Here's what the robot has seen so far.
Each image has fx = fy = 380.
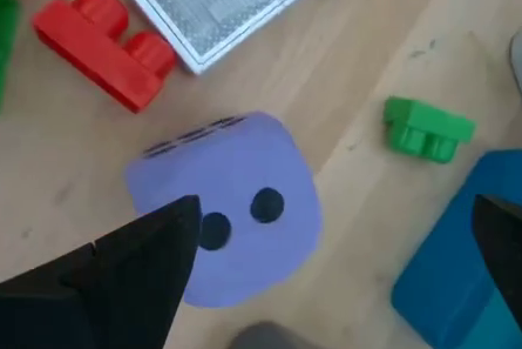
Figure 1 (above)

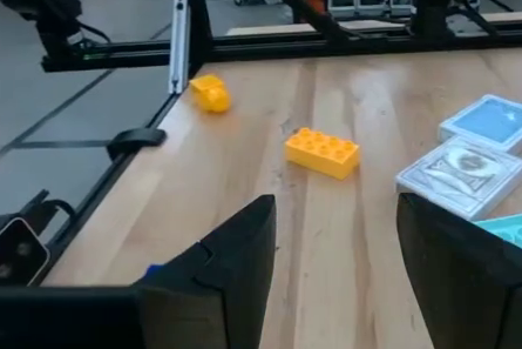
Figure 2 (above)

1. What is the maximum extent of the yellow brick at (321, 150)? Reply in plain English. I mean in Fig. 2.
The estimate for the length of the yellow brick at (321, 150) is 2.7 inches.
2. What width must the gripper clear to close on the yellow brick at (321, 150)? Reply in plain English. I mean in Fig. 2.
Width-wise, the yellow brick at (321, 150) comes in at 1.4 inches.
